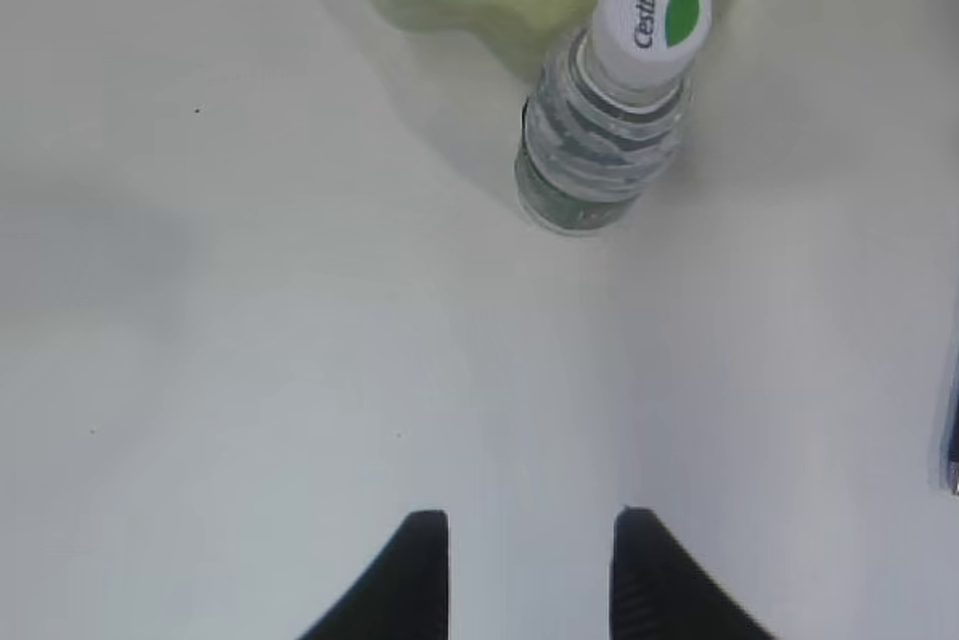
Give the straight-line distance between the bottle seen at [608, 103] and the tool tip. A rough figure will do. Reply in plain English.
=> Distance from the claw tips to the bottle seen at [608, 103] is estimated at 179 mm.
